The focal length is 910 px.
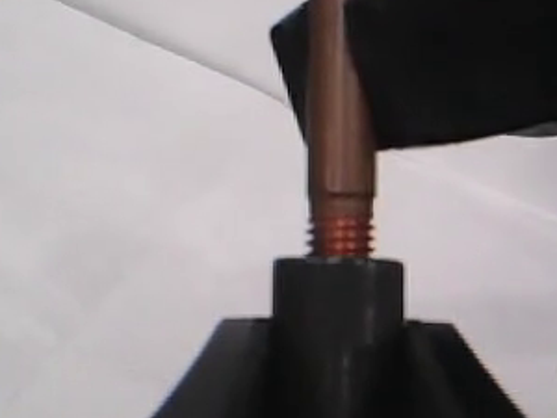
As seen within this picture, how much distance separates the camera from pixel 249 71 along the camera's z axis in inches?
30.77

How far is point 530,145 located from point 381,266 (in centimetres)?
64.2

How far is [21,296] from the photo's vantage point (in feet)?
1.738

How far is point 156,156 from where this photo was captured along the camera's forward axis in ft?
2.199

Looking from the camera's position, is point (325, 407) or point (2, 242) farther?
point (2, 242)

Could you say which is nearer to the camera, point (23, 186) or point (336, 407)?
point (336, 407)

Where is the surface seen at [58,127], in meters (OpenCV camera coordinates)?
(-0.157, -0.059, 0.665)

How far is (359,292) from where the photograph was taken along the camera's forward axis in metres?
0.110

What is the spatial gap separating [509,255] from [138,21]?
0.371 meters

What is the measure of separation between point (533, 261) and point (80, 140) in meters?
0.349

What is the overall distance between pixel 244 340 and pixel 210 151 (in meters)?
0.591

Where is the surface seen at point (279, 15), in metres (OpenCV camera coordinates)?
(0.001, -0.159, 0.745)

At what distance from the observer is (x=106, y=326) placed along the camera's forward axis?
0.529 meters

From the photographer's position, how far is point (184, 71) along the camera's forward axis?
2.536 ft

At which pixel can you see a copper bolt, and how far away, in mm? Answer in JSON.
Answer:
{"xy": [338, 69], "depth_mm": 122}

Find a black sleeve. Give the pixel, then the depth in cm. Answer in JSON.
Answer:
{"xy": [338, 394], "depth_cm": 10.7}

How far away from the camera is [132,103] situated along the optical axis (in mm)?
717

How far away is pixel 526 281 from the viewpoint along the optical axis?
0.676 m

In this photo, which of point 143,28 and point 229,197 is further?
point 143,28
